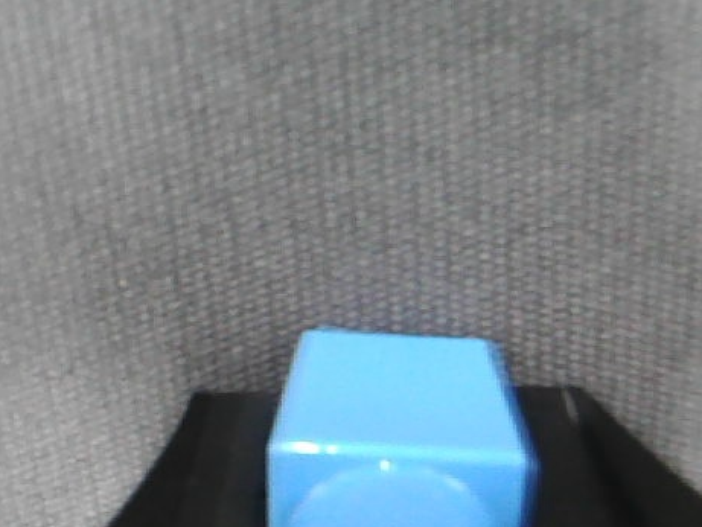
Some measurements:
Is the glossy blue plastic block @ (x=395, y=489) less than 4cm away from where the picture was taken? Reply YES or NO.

NO.

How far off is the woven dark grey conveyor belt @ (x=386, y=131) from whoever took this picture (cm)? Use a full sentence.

The woven dark grey conveyor belt @ (x=386, y=131) appears at a camera distance of 10.5cm.

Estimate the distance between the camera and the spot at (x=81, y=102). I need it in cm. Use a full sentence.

The distance between the lens and the spot at (x=81, y=102) is 10.5cm.

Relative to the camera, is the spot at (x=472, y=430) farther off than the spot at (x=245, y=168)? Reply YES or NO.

NO.

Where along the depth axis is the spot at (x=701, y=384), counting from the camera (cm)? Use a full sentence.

Seen from the camera, the spot at (x=701, y=384) lies at a depth of 11.2cm.

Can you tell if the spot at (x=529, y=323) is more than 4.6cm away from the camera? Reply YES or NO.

YES.

